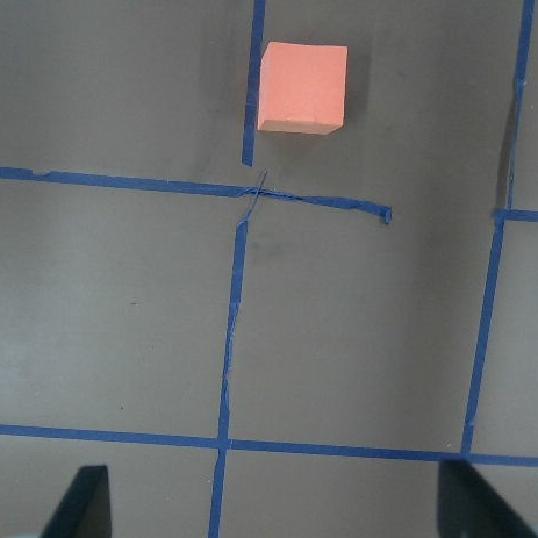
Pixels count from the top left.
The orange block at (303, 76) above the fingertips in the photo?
yes

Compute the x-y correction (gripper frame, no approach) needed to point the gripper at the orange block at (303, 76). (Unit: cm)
right by 4.2 cm, up by 18.8 cm

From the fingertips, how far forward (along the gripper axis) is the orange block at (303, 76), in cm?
~27.8 cm

